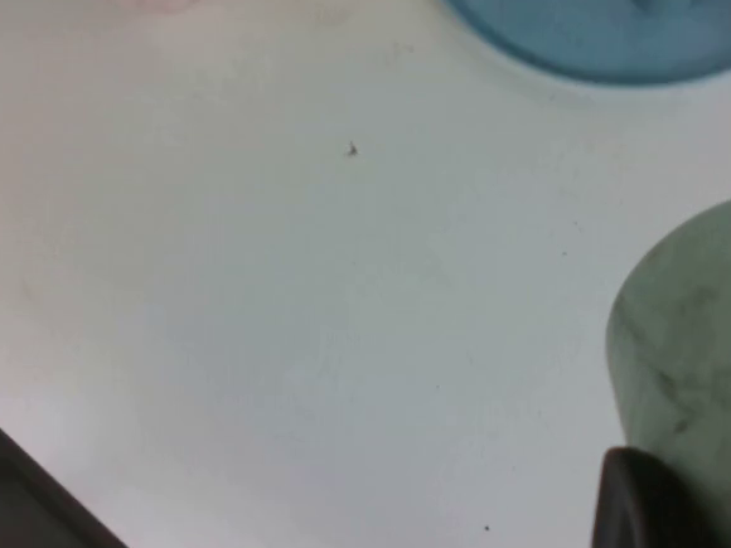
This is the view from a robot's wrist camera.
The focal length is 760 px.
How much distance lies between the spot at (566, 297) and the spot at (378, 426), point to point? Give it in m. No need to be exact.
0.10 m
Estimate the distance between the camera and the spot at (39, 436). Give it in m. No need to be exact.
0.36 m
distance camera the spot at (378, 426)
Give it in m. No need to be exact.
0.33 m
What depth does the camera see the spot at (566, 297) at? Give it in m. No need to be exact.
0.32 m
What's the camera depth reading for the spot at (454, 95)? Give it in m. No need to be exact.
0.34 m
In the actual world, the spot at (383, 527) is how far from the spot at (39, 436)? Give it in m. No need to be exact.
0.17 m
